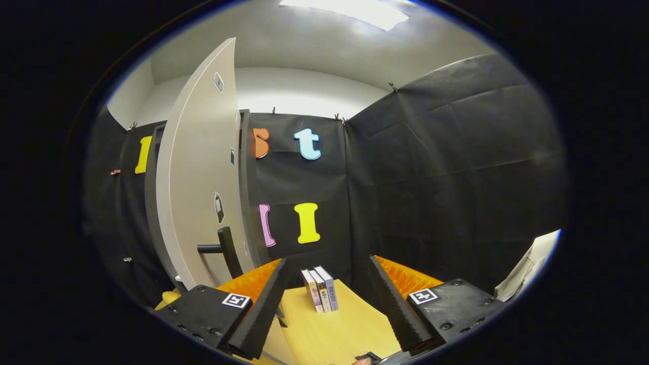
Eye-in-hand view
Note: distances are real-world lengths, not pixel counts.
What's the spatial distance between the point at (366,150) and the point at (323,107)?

around 64.2 cm

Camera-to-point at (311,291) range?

around 50.5 cm

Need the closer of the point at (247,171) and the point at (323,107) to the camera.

the point at (247,171)

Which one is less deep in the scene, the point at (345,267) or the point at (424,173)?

the point at (424,173)

